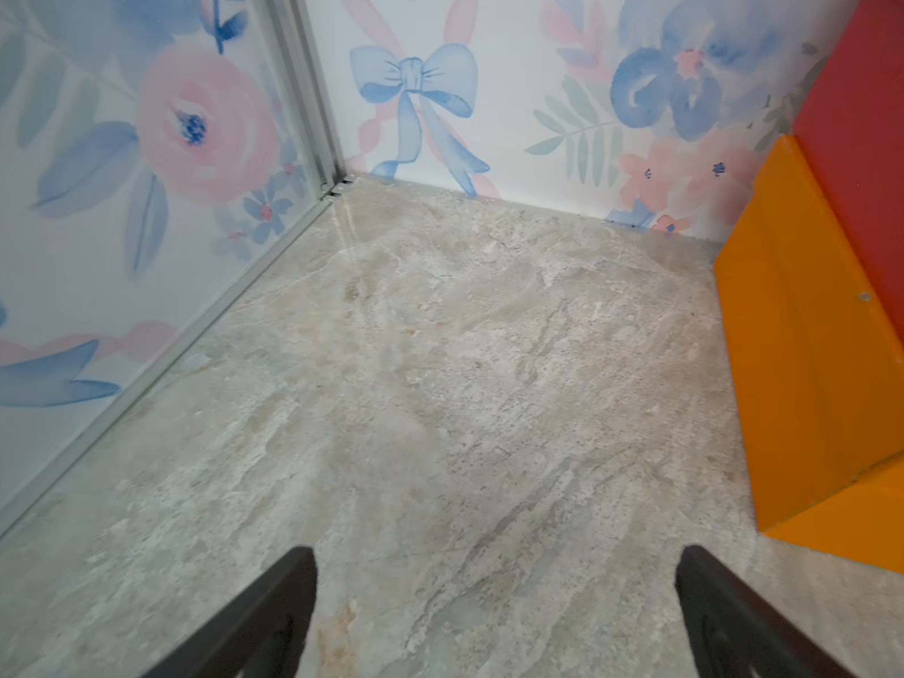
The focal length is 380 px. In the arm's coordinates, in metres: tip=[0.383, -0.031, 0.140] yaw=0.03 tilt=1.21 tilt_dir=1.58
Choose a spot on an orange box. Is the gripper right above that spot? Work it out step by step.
Orange box: pixel (897, 481)
Going straight down, the gripper lands at: (487, 637)
Gap right in the image ≈ 0.164 m
Gap up in the image ≈ 0.039 m
Image right, in the arm's axes = (cos(yaw), sin(yaw)) = (cos(0.03), sin(0.03)) = (1.000, 0.030)
Image up, in the arm's axes = (-sin(yaw), cos(yaw)) = (-0.030, 1.000)
Move = gap right · image right + gap up · image up = 0.164 · (1.000, 0.030) + 0.039 · (-0.030, 1.000) = (0.163, 0.044) m
New position = tip + move = (0.383, -0.031) + (0.163, 0.044) = (0.546, 0.013) m
Length of the move = √(0.163² + 0.044²) = 0.169 m
Lined up (within 0.02 m)? 0.169 ≥ 0.02, so no
